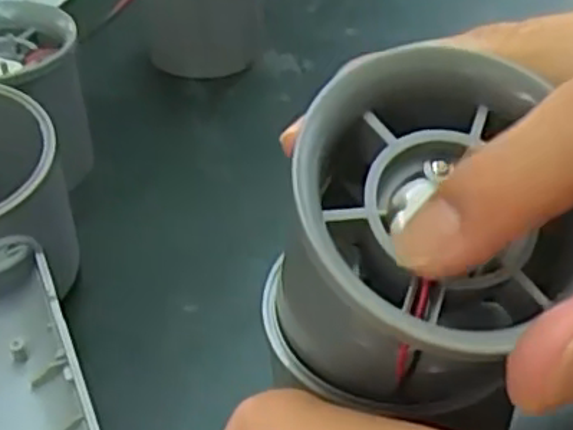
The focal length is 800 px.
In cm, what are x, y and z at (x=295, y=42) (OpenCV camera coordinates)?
(0.4, -8.0, 37.1)

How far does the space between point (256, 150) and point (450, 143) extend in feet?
0.552

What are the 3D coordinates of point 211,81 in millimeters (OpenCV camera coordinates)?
(-32, -57, 346)

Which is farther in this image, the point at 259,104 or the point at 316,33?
the point at 316,33

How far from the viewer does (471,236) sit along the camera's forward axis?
0.391ft

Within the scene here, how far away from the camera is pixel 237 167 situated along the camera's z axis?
0.966 feet

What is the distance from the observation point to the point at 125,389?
22.1cm

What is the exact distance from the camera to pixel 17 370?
20.3 centimetres

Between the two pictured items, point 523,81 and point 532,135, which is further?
point 523,81

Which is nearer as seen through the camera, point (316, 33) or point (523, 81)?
point (523, 81)

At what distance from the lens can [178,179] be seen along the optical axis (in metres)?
0.292

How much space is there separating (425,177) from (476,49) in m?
0.025

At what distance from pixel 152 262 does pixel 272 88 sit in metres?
0.113

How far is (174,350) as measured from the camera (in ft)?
0.772

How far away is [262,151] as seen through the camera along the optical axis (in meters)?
0.303

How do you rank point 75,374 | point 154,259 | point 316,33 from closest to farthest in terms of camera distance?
point 75,374 < point 154,259 < point 316,33

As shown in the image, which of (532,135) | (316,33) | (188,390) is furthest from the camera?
(316,33)

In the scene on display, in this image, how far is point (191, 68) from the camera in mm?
344

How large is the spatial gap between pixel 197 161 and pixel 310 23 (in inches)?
4.89

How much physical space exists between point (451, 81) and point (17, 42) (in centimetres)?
18.6

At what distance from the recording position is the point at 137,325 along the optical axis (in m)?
0.241

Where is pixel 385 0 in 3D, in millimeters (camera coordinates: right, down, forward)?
(51, -109, 406)
